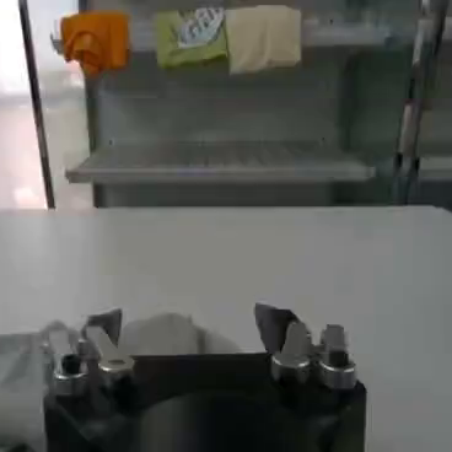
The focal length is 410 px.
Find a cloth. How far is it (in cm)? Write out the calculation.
Pixel: (263, 27)
Opposite edges: (228, 41), (300, 35)
Apparent size = sqrt((300 - 228)**2 + (41 - 35)**2) = 72 px
True size ~ 18.5 cm
Depth = focal length * true size / apparent size = 410 * 18.5 / 72 = 105.3 cm
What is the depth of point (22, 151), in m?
1.837
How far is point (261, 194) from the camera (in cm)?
153.4
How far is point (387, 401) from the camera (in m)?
0.276
